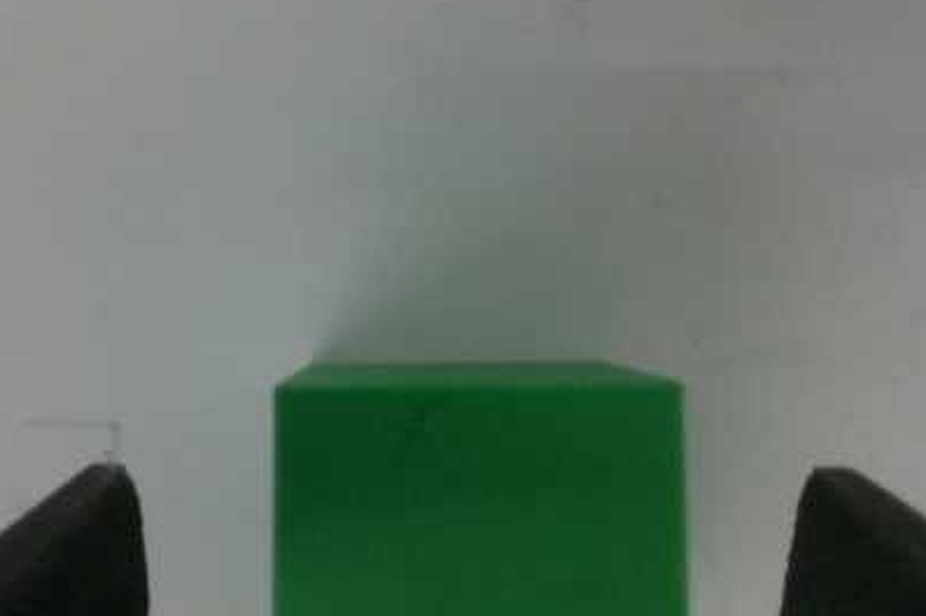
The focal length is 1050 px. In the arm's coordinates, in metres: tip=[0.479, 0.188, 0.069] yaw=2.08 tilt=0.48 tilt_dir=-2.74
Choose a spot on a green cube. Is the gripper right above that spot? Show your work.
Green cube: pixel (481, 551)
Where the gripper would land: (453, 560)
Offset right in the image ≈ 0.003 m
Offset up in the image ≈ 0.001 m
Image right, in the arm's axes = (cos(yaw), sin(yaw)) = (cos(2.08), sin(2.08)) = (-0.487, 0.873)
Image up, in the arm's axes = (-sin(yaw), cos(yaw)) = (-0.873, -0.487)
Move = offset right × image right + offset up × image up = 0.003 × (-0.487, 0.873) + 0.001 × (-0.873, -0.487) = (-0.002, 0.002) m
Goal = tip + move = (0.479, 0.188) + (-0.002, 0.002) = (0.477, 0.190) m
Distance to move = √((-0.002)² + 0.002²) = 0.003 m
Lined up (within 0.02 m)? 0.003 < 0.02, so yes
